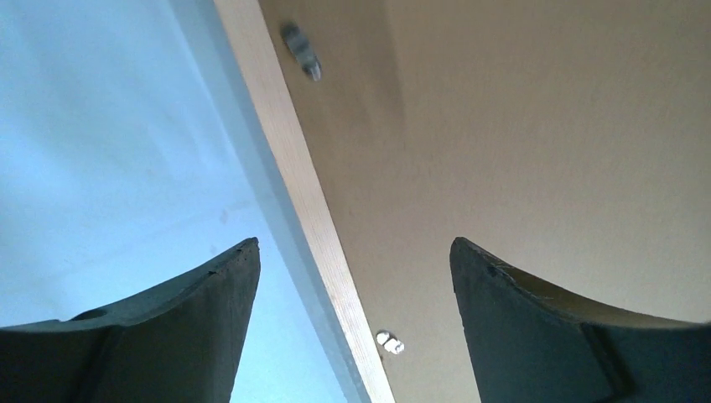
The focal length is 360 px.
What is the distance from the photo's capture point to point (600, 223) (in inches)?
9.35

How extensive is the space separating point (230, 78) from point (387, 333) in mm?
177

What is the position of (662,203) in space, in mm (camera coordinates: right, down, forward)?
(206, 1, 241)

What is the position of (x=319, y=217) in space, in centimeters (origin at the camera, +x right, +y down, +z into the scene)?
(-2.0, 0.8, 18.8)

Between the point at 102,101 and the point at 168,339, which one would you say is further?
the point at 102,101

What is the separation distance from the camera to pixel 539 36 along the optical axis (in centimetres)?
17.6

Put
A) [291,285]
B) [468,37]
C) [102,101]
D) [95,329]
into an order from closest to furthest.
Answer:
[95,329] → [102,101] → [468,37] → [291,285]

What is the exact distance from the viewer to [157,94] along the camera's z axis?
0.484ft

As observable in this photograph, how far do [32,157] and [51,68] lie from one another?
3.8 centimetres

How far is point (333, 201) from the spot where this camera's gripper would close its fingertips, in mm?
44

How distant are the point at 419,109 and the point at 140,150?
12.8 cm

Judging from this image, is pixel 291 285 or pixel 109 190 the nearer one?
pixel 109 190

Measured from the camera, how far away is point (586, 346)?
61mm

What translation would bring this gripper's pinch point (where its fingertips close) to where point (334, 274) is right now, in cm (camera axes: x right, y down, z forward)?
(-1.1, 2.2, 5.5)

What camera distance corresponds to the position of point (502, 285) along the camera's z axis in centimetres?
9.6

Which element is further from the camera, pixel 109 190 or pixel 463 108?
pixel 463 108

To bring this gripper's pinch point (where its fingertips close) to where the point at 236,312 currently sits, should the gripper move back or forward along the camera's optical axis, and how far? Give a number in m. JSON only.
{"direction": "back", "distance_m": 0.029}

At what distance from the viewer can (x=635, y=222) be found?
243 millimetres

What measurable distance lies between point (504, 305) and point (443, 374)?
19.9 centimetres

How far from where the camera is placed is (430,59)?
0.168m

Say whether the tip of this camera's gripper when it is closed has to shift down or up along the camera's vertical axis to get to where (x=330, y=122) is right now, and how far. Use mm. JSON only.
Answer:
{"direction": "up", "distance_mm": 56}

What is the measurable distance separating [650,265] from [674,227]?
0.106ft

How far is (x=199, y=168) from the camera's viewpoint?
0.164 m

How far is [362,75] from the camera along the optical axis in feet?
0.538

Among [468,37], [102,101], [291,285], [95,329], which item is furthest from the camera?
[291,285]

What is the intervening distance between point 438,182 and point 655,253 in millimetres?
192

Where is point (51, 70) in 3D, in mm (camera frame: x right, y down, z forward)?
(-117, -50, 136)
